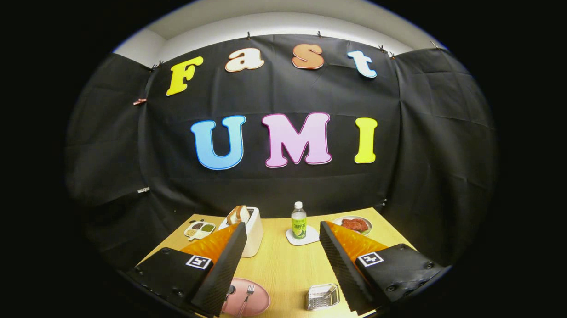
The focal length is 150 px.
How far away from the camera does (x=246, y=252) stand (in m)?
0.438

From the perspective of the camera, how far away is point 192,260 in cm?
5.8

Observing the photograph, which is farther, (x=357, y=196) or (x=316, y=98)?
(x=357, y=196)

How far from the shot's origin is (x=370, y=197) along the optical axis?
83.5 cm

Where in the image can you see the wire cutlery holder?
(322, 296)

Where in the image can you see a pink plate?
(257, 303)

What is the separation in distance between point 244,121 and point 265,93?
0.664 ft

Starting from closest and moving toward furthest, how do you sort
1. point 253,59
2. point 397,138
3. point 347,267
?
point 347,267, point 253,59, point 397,138

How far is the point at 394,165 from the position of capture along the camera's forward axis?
0.807 metres

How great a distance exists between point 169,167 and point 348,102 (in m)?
1.164

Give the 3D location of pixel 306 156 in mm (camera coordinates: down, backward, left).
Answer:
(-17, -768, -120)

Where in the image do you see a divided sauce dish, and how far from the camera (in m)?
(199, 229), 0.609 m

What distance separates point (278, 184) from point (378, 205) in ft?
2.382

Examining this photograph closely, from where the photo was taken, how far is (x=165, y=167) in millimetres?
759

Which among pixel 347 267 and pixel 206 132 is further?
pixel 206 132

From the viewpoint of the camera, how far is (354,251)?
78 millimetres

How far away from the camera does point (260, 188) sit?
2.605 feet

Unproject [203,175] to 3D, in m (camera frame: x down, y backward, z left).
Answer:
(0.104, -0.775, 0.463)

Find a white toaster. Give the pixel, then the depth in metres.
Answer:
(252, 231), 0.475 metres

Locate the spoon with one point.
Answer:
(230, 291)

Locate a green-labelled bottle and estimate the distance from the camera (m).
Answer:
[299, 221], 0.527 m

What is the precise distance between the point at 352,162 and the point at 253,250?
27.97 inches

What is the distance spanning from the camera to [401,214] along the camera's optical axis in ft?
2.394
